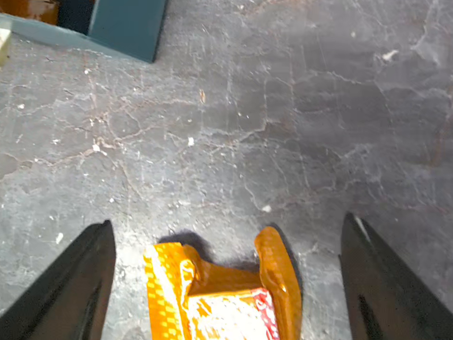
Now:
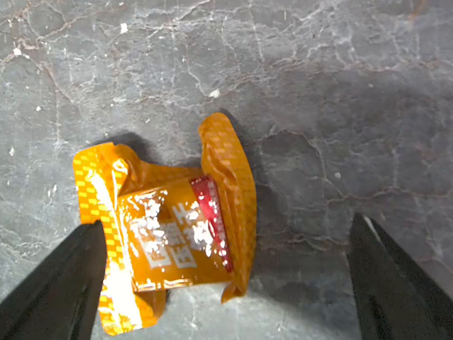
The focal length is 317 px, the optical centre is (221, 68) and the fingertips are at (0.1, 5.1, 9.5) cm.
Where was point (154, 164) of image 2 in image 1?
[212, 264]
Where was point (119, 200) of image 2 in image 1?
[186, 297]
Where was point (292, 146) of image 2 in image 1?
[331, 262]
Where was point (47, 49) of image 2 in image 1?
[123, 149]
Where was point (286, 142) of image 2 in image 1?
[326, 259]
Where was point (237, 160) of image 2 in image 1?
[287, 273]
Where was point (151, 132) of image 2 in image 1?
[211, 234]
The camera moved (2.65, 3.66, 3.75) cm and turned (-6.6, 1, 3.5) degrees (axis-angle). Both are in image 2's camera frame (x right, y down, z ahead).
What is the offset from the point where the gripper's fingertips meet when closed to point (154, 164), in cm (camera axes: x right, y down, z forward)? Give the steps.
Same point in image 1: (212, 264)
Lens distortion: small
Corrected for the turn = (212, 264) rotated by (6.6, -1, -3.5) degrees = (217, 217)
Disparity in x = 217 - 154 = 63 px
Pixels from centre = 217 - 221 = -4 px
Depth = (focal length * move right - pixels from centre * move ahead) / disparity = (317 * 2.65 - (-4) * 3.75) / 63 = (840.05 - (-15)) / 63 = 855.05 / 63 = 13.6 cm
Right of the camera ~ -2.9 cm
Down from the camera ~ 3.8 cm
From the fingertips = (right, down, depth) - fingertips = (-2.9, 3.8, 13.6) - (0.1, 5.1, 9.5) = (-3.0, -1.3, 4.1) cm
Between the fingers? no
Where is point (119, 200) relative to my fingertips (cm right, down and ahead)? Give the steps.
Same point in image 1: (186, 297)
Lens distortion: small
Corrected for the turn = (186, 297) rotated by (6.6, -1, -3.5) degrees = (195, 248)
Disparity in x = 195 - 119 = 76 px
Pixels from centre = 195 - 221 = -26 px
Depth = (focal length * move right - pixels from centre * move ahead) / disparity = (317 * 2.65 - (-26) * 3.75) / 76 = (840.05 - (-97.5)) / 76 = 937.55 / 76 = 12.3 cm
Right of the camera ~ -4.0 cm
Down from the camera ~ 4.8 cm
From the fingertips = (right, down, depth) - fingertips = (-4.0, 4.8, 12.3) - (0.1, 5.1, 9.5) = (-4.1, -0.3, 2.8) cm
Between the fingers? no
